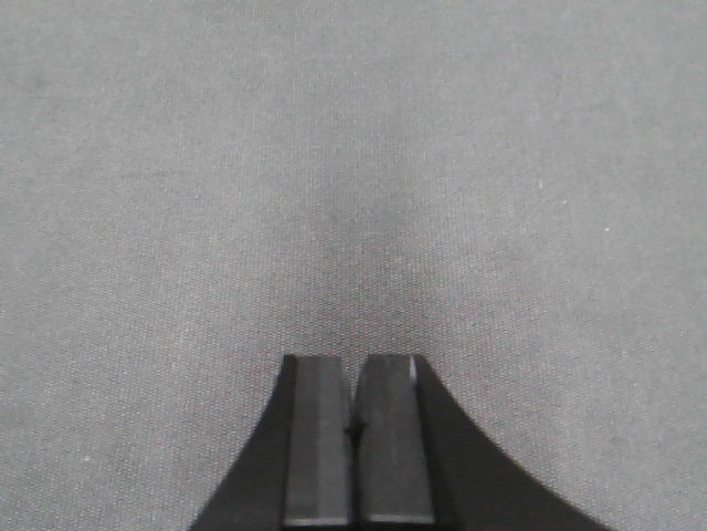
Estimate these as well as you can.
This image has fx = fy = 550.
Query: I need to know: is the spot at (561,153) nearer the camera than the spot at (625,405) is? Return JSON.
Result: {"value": false}
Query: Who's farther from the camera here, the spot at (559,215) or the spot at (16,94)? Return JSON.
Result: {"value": "spot at (16,94)"}
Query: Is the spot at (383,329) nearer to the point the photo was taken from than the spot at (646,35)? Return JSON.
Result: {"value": true}
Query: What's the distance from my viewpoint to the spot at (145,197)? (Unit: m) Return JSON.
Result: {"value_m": 0.342}
